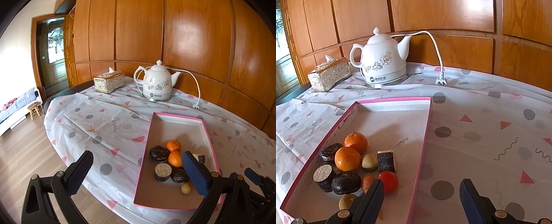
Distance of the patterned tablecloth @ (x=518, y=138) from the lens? 26.2 centimetres
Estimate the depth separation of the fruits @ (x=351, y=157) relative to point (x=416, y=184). 3.3 centimetres
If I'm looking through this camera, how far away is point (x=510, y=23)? 35.7 centimetres
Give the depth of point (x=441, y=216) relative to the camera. 16.2 centimetres
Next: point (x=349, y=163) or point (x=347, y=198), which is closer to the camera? point (x=347, y=198)
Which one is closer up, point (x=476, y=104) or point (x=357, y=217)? point (x=357, y=217)
